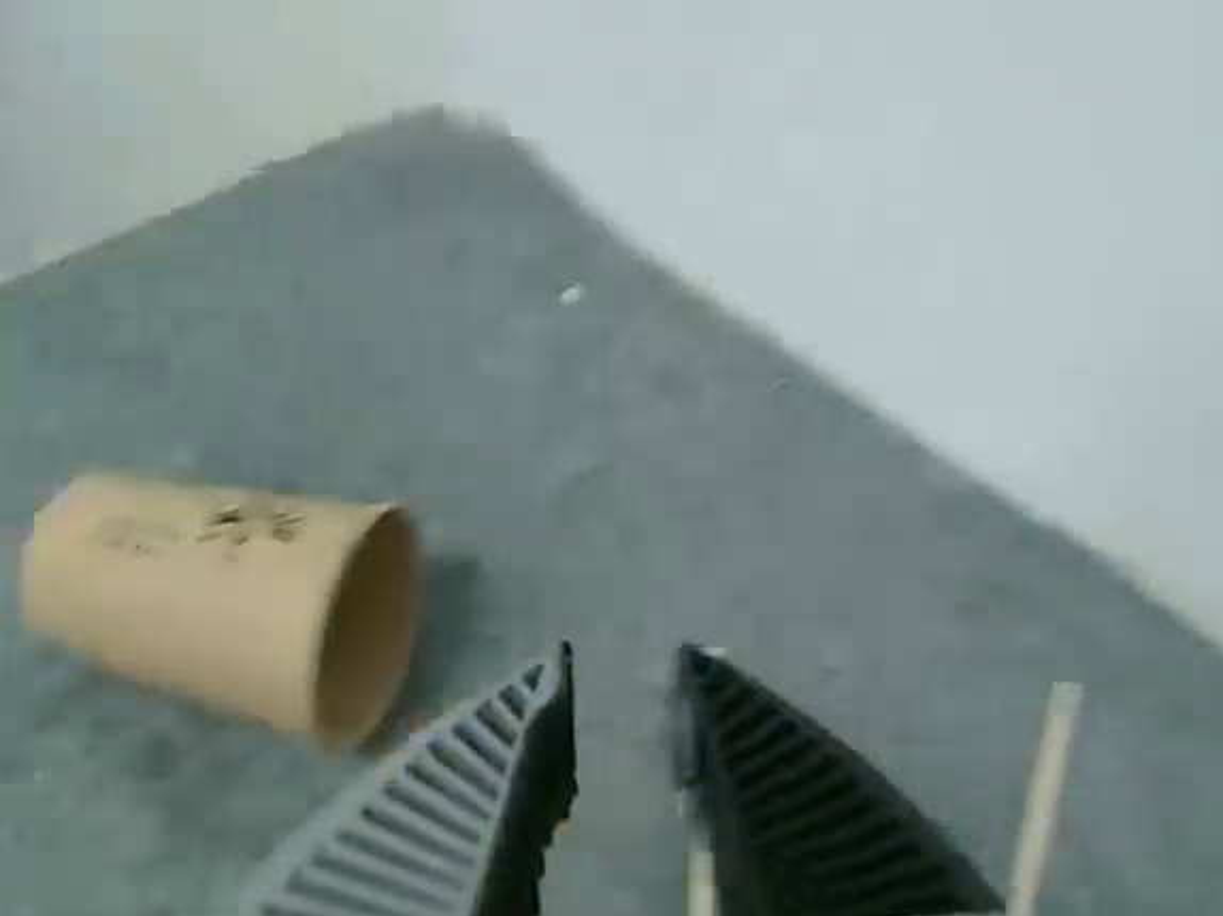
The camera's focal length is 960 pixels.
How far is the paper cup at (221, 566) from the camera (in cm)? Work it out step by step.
Real size ~ 6.6 cm
Opposite edges: (206, 707), (230, 489)
Size in pixels = sqrt((230 - 206)**2 + (707 - 489)**2) = 219 px
Depth = focal length * real size / size in pixels = 960 * 6.6 / 219 = 28.9 cm
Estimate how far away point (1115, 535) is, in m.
0.408
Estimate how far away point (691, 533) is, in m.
0.373
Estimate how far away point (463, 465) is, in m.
0.364
